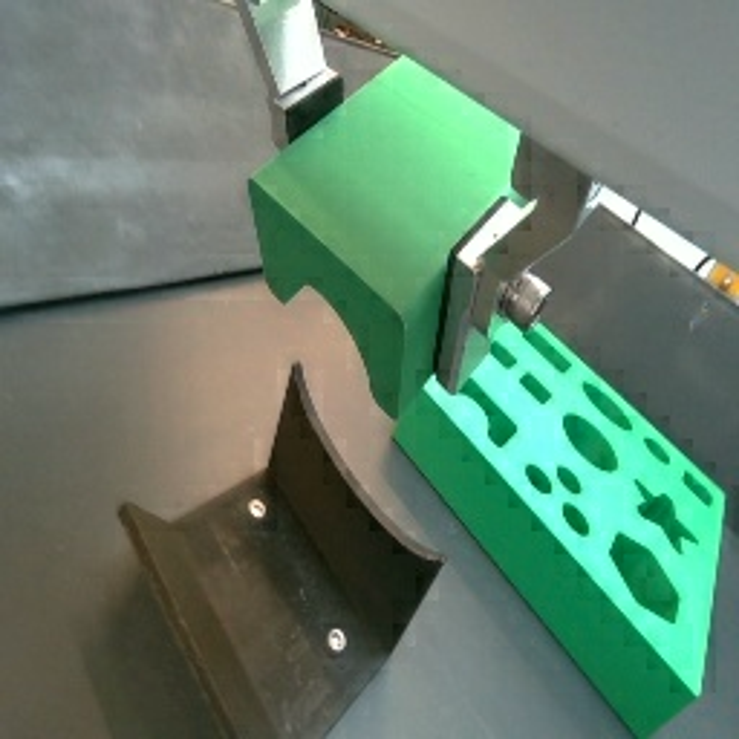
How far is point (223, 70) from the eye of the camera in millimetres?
446

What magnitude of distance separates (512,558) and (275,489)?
0.173 metres

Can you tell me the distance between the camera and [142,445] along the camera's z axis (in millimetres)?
288

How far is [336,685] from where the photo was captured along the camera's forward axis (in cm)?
23.5

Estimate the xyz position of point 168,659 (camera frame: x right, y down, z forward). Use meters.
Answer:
(-0.095, 0.108, 0.220)

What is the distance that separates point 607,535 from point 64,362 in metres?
0.390

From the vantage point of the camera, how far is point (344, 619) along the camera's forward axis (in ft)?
0.849

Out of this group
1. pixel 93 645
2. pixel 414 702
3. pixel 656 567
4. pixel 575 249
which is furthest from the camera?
pixel 575 249

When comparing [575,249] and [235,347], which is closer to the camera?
[235,347]

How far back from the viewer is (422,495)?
35.2cm

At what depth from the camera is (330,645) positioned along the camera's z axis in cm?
24.2

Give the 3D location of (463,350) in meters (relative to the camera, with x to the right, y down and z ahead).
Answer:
(0.028, -0.004, 0.124)

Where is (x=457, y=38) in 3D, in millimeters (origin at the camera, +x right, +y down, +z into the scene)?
(16, -41, 73)

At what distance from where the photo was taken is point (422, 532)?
328 millimetres

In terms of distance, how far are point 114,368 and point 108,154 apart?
14.1cm

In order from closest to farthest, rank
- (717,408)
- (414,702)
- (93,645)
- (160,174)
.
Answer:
(93,645) → (414,702) → (160,174) → (717,408)

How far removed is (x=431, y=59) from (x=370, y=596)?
0.739 ft

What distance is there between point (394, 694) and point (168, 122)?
0.387 metres

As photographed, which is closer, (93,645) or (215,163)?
(93,645)

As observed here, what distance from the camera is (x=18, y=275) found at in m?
0.312

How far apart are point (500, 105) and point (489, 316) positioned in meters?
0.047

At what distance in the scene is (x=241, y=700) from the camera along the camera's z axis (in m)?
0.199

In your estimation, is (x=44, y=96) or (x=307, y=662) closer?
(x=307, y=662)
